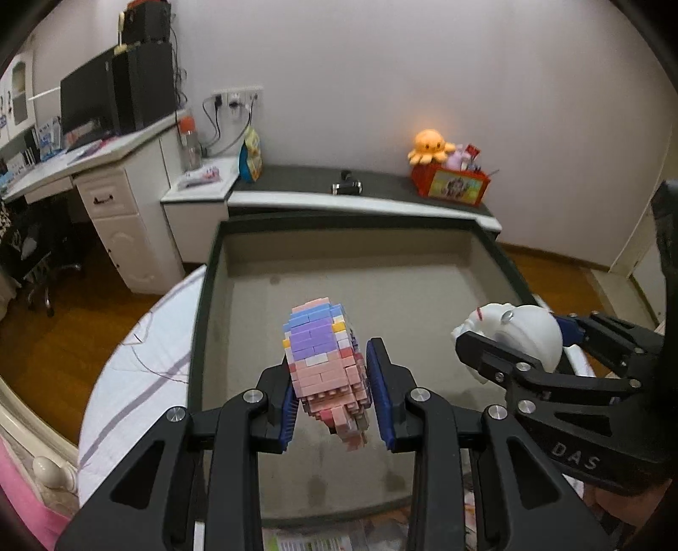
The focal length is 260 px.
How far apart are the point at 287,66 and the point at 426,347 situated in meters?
1.162

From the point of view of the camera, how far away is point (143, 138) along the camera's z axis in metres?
0.650

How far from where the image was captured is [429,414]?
0.219 feet

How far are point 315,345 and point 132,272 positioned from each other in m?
1.247

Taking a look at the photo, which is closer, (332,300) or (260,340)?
(260,340)

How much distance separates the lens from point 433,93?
2.934ft

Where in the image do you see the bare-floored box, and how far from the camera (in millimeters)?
(204, 322), 161 millimeters

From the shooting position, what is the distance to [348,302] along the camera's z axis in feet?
0.799

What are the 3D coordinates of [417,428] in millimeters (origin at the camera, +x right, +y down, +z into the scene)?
(25, 45, 66)

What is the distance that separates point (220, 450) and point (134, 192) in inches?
38.53

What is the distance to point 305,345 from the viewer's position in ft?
0.296

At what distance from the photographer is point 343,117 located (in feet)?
3.295

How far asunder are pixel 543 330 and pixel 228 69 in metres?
1.297

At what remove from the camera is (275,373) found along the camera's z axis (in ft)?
0.304

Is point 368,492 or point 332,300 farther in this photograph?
point 332,300

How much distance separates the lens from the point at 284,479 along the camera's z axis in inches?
5.31

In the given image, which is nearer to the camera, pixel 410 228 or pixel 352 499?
pixel 352 499

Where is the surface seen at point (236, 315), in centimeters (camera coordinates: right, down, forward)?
(-8.5, 3.2, 22.0)
